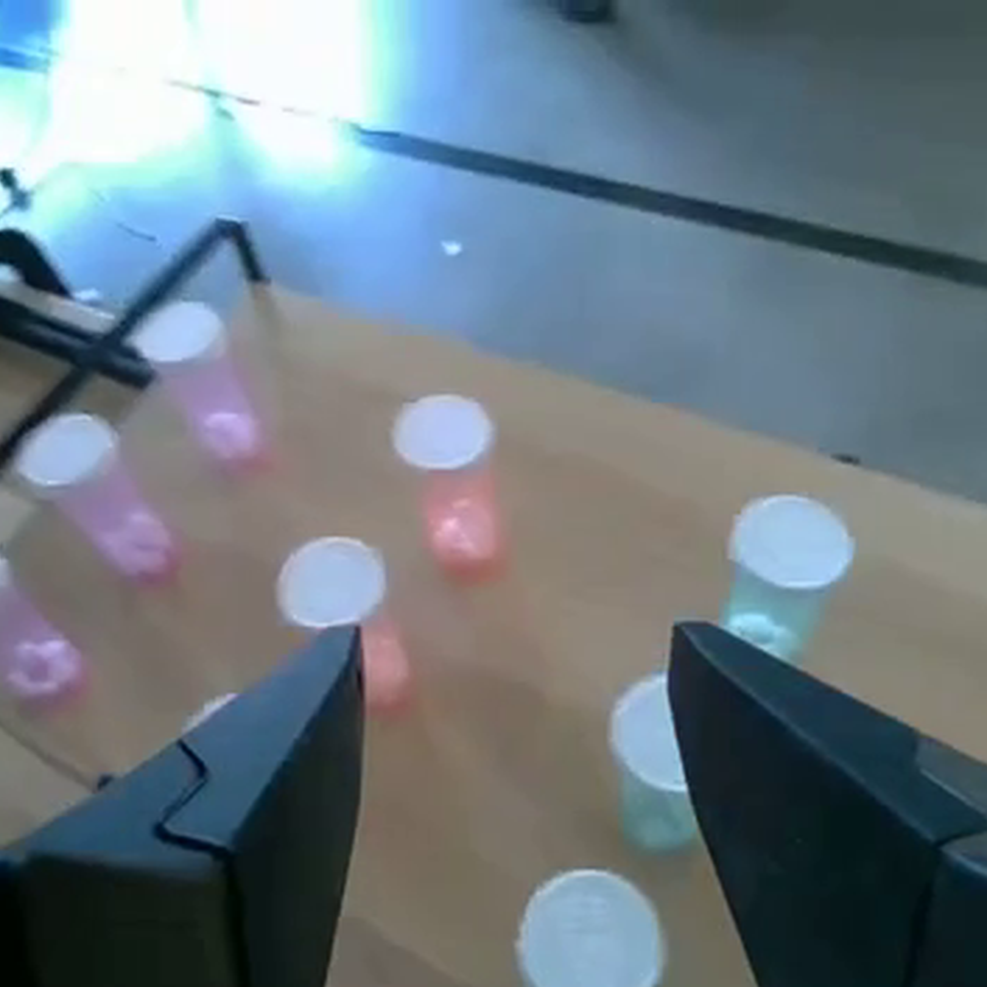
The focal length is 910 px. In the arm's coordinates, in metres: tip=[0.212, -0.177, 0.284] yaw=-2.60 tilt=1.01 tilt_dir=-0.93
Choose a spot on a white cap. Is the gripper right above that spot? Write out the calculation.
White cap: pixel (591, 938)
Going straight down, the gripper lands at: (571, 868)
Offset right in the image ≈ 0.003 m
Offset up in the image ≈ -0.012 m
Image right, in the arm's axes = (cos(yaw), sin(yaw)) = (cos(-2.60), sin(-2.60)) = (-0.857, -0.516)
Image up, in the arm's axes = (-sin(yaw), cos(yaw)) = (0.516, -0.857)
Move = offset right × image right + offset up × image up = 0.003 × (-0.857, -0.516) + (-0.012) × (0.516, -0.857) = (-0.009, 0.009) m
New position = tip + move = (0.212, -0.177) + (-0.009, 0.009) = (0.203, -0.168) m
Length of the move = √((-0.009)² + 0.009²) = 0.013 m
Lined up (within 0.02 m)? 0.013 < 0.02, so yes
